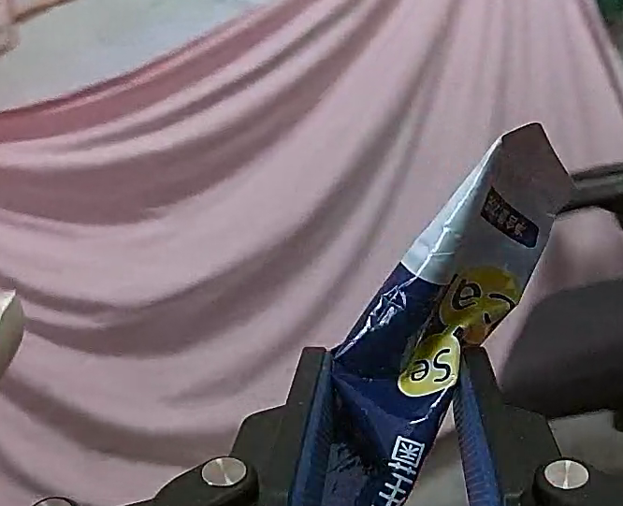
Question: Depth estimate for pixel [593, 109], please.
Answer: 105.0 cm

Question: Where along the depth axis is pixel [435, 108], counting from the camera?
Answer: 111.3 cm

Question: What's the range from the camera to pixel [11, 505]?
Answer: 110.4 cm

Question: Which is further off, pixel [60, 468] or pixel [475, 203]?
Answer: pixel [60, 468]

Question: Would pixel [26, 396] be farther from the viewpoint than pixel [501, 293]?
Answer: yes

